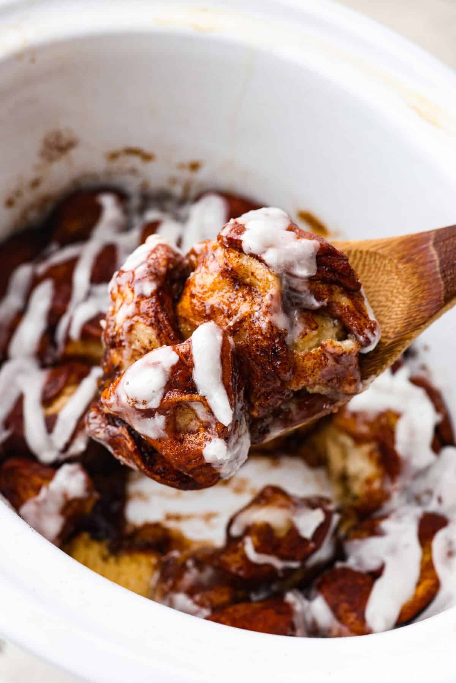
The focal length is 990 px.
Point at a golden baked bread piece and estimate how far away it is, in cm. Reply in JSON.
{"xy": [282, 311], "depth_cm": 25.1}
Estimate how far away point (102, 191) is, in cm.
36.8
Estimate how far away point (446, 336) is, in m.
0.33
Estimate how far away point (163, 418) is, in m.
0.25
